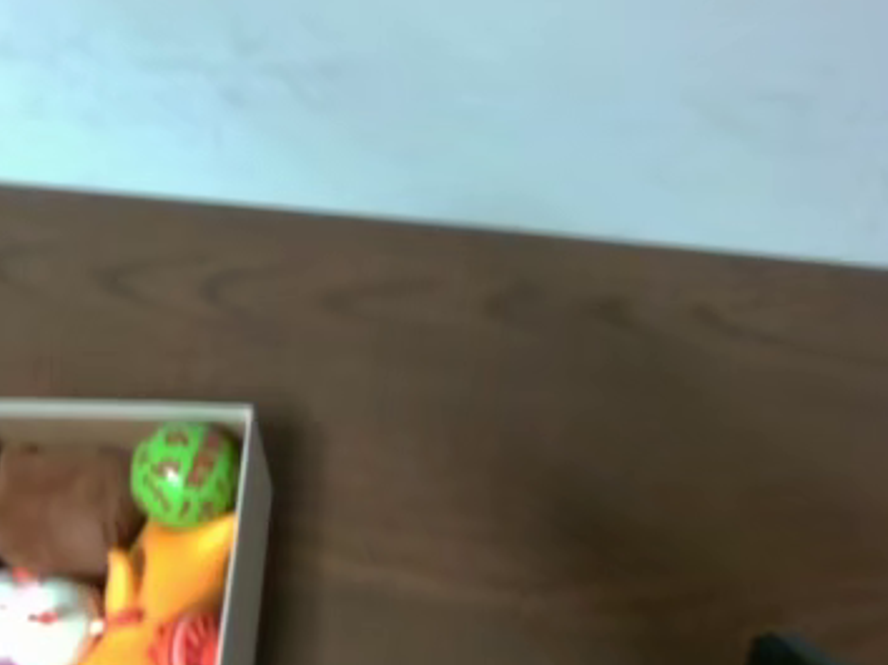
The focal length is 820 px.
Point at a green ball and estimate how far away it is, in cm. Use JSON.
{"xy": [189, 455], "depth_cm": 47.1}
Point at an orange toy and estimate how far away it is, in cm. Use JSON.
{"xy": [184, 555], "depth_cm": 47.8}
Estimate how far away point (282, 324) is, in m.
0.665
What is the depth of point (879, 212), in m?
0.636
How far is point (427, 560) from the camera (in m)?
0.541
